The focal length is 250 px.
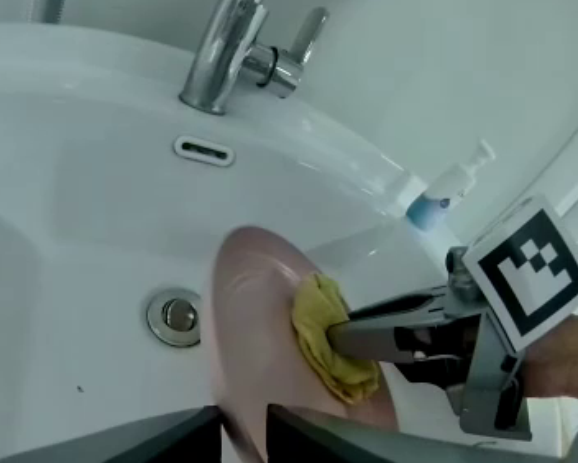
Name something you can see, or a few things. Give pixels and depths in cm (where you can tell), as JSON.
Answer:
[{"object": "chrome faucet", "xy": [253, 9]}, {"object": "yellow cloth", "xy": [314, 316]}, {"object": "pink plate", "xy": [253, 304]}, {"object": "round metal drain", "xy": [176, 316], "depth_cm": 20.0}, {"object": "pump bottle", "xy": [444, 189], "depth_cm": 36.9}]

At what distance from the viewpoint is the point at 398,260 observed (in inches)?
13.79

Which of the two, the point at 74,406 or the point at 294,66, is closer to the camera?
the point at 74,406

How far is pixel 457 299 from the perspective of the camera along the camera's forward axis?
16.5 cm

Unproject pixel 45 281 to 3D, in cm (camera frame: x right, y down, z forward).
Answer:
(-20.3, 3.3, 14.5)

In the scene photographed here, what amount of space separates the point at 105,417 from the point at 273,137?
11.91 inches

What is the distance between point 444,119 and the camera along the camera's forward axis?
1.828 ft

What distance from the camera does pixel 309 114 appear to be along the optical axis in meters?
0.332

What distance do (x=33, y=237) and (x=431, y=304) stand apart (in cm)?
34.5

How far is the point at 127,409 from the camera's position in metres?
0.127

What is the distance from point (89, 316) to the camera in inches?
6.07

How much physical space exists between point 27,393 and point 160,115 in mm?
237

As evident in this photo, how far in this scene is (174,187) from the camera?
21.5 centimetres

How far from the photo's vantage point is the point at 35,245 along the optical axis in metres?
0.155

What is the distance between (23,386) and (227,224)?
0.756 feet

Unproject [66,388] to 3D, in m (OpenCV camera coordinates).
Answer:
(-0.158, 0.107, 0.109)

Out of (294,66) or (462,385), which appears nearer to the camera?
(462,385)
